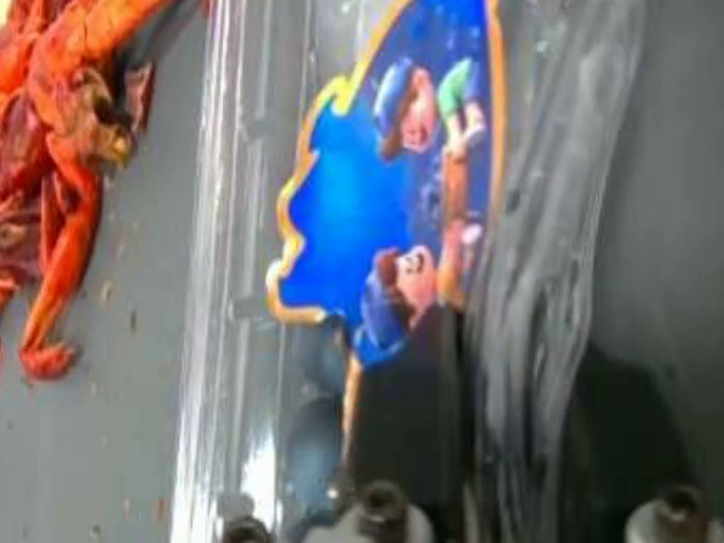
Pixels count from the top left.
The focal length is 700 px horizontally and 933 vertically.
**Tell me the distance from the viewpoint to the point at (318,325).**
Roughly 15.8 cm

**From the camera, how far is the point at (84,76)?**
Roughly 28.2 cm

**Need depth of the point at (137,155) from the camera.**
Roughly 29.2 cm

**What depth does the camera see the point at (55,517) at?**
Roughly 28.7 cm

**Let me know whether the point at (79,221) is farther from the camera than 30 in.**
Nope

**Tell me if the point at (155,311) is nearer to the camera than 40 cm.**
Yep

